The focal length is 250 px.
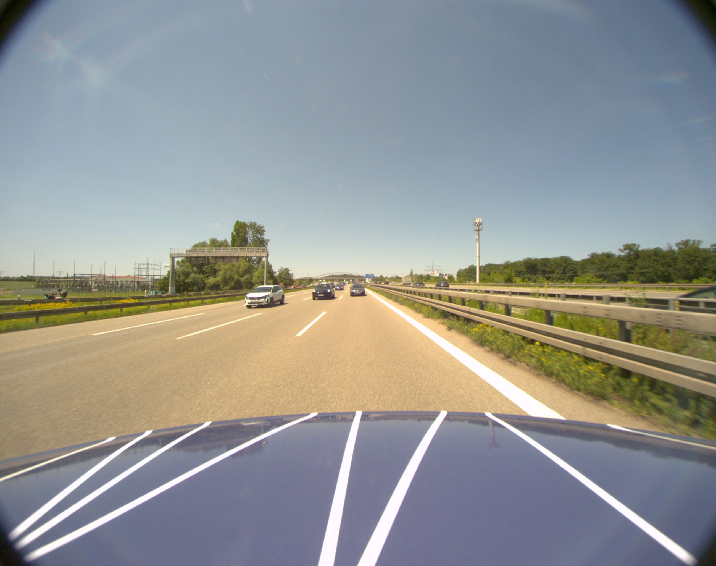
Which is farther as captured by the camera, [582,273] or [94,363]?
[582,273]

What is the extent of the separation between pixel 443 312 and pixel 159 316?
16.3m

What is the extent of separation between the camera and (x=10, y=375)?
17.2 ft

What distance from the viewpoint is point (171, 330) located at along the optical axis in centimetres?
1008

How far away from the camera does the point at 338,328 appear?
9.47 m

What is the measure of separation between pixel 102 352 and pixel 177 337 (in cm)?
198

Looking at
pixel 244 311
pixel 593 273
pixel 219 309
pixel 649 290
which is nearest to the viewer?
pixel 244 311

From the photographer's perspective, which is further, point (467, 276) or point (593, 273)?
point (467, 276)

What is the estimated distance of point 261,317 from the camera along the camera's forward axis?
1346 centimetres

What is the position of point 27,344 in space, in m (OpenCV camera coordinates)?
(-11.04, 1.96, 8.36)

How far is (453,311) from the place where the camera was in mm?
8628

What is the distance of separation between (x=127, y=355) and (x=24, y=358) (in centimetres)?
289

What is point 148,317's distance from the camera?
49.0 ft

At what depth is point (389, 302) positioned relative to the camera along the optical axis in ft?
64.5

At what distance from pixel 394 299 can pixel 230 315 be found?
12.0 meters

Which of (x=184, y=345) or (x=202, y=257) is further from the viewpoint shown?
(x=202, y=257)

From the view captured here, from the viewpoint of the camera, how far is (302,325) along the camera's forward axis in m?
10.3

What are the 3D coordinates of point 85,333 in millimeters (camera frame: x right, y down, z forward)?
(-11113, 1920, 10190)

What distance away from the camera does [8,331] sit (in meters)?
10.5

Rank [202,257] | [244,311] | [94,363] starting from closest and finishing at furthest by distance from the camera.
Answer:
[94,363] < [244,311] < [202,257]

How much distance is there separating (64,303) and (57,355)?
56.1ft

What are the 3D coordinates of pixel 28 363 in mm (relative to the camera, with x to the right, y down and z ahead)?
(-8029, 1883, 6104)

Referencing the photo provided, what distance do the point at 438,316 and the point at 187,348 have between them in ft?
27.9
